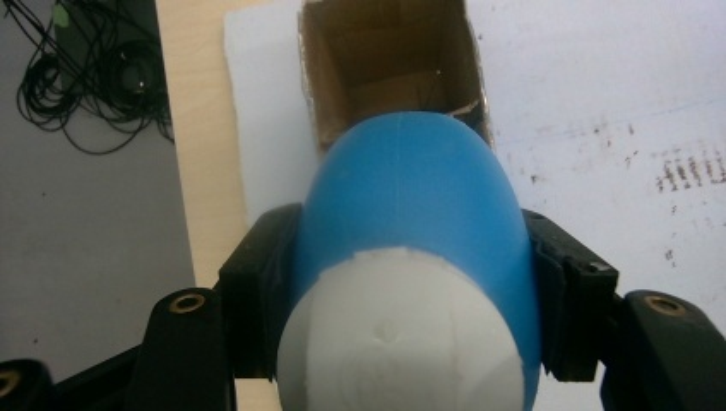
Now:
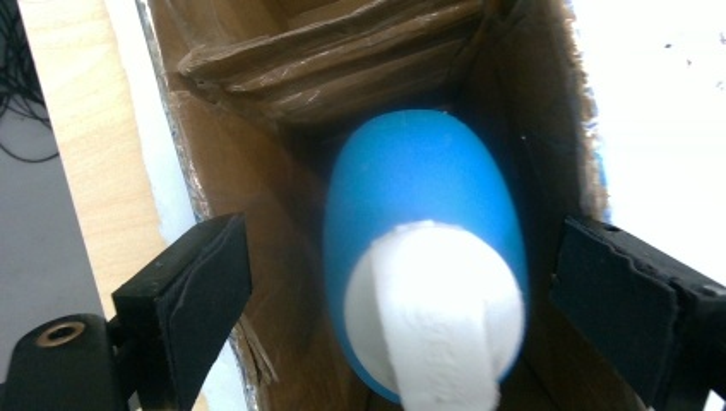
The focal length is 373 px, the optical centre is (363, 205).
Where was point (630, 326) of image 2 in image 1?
on the gripper
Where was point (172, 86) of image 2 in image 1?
[318, 149]
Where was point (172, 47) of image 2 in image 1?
[318, 131]
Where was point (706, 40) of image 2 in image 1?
[619, 128]
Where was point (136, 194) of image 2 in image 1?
[228, 192]
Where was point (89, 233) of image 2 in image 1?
[191, 216]
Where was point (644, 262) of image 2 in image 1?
on the gripper
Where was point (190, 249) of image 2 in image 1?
on the gripper
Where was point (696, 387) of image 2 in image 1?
on the gripper
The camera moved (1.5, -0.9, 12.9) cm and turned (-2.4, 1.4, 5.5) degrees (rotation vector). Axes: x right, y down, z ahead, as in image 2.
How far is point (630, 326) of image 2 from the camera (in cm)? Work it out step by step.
Match in image 1: it moves with the camera, so can't triangulate
Estimated depth ≈ 6.8 cm
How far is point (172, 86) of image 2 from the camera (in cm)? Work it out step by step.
Match in image 1: (318, 149)
Lens distortion: small
With the camera's turn undone = (318, 149) rotated by (2.4, -1.4, -5.5) degrees = (302, 138)
Shift in x = 302 − 172 = 130 px
Pixels from centre = 302 − 363 = -61 px
Depth = (focal length × move right − pixels from centre × move ahead) / shift = (373 × 1.5 − (-61) × 12.9) / 130 = (559.5 − (-786.9)) / 130 = 1346.4 / 130 = 10.4 cm
